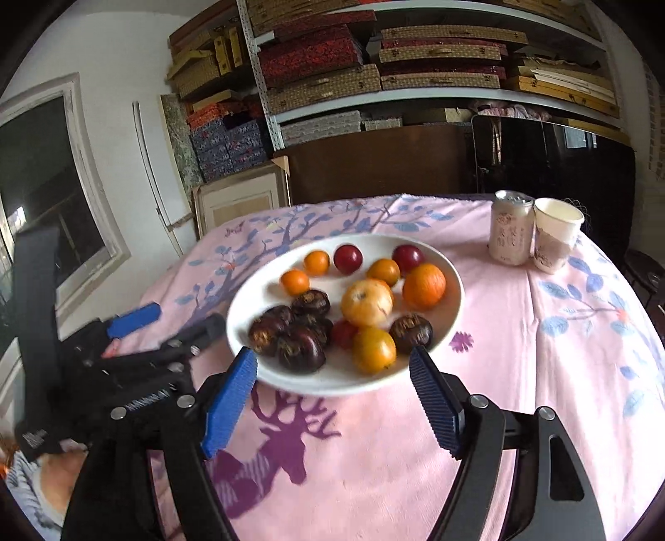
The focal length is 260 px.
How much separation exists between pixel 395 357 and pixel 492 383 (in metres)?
0.09

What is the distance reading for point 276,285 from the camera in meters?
0.34

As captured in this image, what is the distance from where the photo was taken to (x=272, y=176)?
3.807ft

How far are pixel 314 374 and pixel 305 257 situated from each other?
0.17m

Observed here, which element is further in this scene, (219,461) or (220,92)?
(220,92)

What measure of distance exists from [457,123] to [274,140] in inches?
34.39

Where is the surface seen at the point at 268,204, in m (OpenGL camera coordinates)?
(-0.333, 0.401, -1.225)

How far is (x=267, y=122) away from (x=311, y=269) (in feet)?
3.65

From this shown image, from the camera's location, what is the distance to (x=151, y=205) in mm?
1126

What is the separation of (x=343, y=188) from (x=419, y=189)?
13.88 inches

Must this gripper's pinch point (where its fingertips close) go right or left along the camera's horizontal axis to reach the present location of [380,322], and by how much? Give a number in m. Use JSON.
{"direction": "right", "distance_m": 0.037}

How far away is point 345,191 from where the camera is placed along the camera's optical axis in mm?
1152

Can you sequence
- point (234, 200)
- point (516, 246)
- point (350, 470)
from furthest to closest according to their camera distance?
point (234, 200) > point (516, 246) > point (350, 470)

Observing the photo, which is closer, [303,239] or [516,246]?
[516,246]

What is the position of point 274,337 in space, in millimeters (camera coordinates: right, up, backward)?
(-55, -50, -231)

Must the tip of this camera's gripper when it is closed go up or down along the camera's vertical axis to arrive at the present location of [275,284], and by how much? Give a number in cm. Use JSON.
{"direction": "up", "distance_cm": 3.5}

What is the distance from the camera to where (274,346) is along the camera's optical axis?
232 millimetres

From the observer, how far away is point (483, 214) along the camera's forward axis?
1.363ft

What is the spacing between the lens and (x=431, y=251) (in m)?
0.30

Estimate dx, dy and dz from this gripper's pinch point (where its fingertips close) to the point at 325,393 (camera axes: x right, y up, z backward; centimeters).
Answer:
(-0.8, -4.2, -4.3)

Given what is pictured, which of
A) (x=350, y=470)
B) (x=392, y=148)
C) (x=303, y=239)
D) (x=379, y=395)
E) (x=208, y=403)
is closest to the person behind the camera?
(x=208, y=403)

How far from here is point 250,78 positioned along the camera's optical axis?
3.652 ft

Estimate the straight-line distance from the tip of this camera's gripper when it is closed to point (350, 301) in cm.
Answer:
8.8

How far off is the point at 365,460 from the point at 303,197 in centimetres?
121.2

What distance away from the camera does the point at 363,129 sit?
104.2 cm

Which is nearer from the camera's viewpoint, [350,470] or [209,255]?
[350,470]

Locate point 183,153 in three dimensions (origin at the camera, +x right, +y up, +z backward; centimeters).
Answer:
(-93.7, 81.4, -124.6)
